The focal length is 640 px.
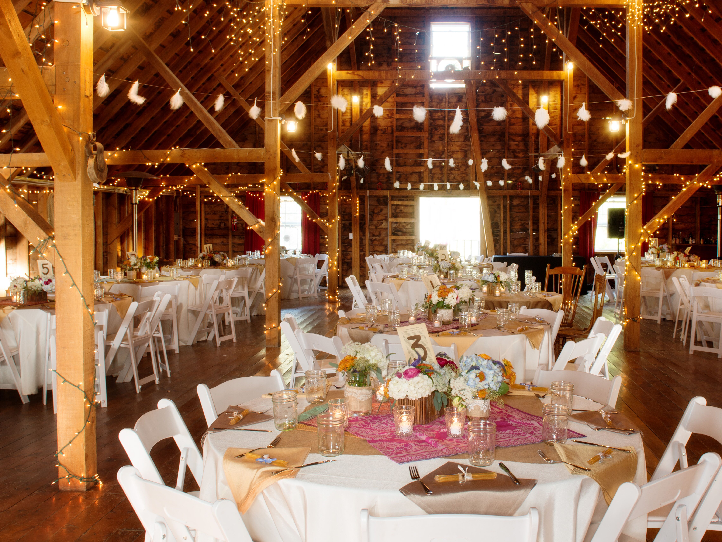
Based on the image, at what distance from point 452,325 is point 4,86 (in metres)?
3.51

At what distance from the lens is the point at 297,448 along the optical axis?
2.43 meters

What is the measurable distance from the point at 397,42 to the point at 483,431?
14531 mm

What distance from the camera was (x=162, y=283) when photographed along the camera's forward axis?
875 cm

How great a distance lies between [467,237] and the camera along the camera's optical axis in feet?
53.4

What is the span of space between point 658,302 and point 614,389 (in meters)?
8.21

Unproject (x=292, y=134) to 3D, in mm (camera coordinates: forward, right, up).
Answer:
(16086, -1668, 3407)

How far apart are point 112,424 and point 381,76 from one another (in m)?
9.15

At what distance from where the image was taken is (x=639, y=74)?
781cm

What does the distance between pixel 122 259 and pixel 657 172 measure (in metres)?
10.9

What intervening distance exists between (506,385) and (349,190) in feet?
42.7

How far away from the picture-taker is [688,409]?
8.64 feet

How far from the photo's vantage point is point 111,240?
41.7 ft

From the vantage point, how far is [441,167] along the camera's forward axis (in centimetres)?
1593

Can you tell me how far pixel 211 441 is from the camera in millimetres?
2574

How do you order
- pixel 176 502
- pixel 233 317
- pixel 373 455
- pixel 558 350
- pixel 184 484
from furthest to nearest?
pixel 233 317
pixel 558 350
pixel 184 484
pixel 373 455
pixel 176 502

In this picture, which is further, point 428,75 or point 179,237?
point 179,237

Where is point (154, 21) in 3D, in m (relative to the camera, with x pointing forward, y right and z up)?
(8.58, -2.66, 3.27)

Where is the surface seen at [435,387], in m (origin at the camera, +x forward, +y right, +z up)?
(2.65, 0.31, -0.48)

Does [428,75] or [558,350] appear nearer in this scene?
[558,350]

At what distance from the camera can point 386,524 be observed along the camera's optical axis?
5.63 ft

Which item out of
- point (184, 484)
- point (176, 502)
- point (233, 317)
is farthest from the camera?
point (233, 317)

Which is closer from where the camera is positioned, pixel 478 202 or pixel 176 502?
pixel 176 502
